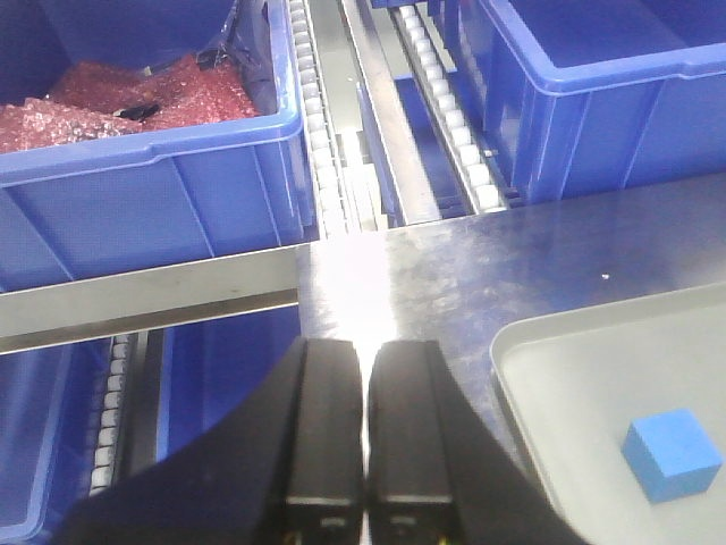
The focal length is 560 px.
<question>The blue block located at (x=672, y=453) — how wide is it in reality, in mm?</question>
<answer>46 mm</answer>
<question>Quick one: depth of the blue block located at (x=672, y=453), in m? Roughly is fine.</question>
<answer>0.31 m</answer>
